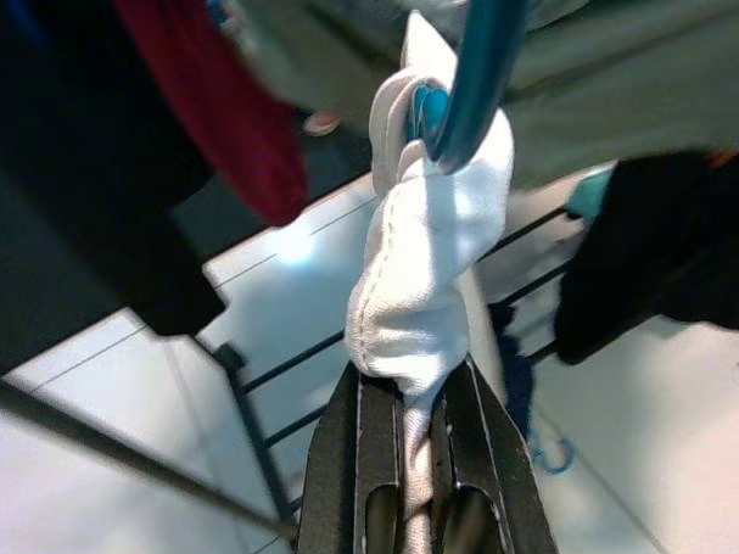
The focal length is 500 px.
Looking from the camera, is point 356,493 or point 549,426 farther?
point 549,426

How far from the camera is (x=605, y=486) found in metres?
0.77

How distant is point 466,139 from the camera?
0.06m

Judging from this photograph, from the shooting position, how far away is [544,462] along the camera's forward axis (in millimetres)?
820

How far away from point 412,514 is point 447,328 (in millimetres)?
28

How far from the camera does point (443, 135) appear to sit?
2.56 inches

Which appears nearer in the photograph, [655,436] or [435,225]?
[435,225]

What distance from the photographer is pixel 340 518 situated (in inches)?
2.55

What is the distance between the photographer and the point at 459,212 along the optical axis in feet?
0.24

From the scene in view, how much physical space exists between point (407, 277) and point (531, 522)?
0.04m

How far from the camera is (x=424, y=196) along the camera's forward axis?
7.3 centimetres

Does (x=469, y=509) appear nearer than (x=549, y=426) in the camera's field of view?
Yes

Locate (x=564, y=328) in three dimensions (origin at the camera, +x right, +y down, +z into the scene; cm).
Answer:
(32.5, 8.5, 82.0)

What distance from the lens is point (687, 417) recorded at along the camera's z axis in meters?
0.81

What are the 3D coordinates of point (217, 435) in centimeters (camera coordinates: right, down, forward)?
(-27.4, 28.5, 89.3)

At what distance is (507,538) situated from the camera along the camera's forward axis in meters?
0.06

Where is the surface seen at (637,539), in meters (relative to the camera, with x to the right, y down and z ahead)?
(0.402, 0.395, 0.739)

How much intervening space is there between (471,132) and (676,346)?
96.7 centimetres

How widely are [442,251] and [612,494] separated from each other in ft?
2.80

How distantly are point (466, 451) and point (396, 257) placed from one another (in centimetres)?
3.0
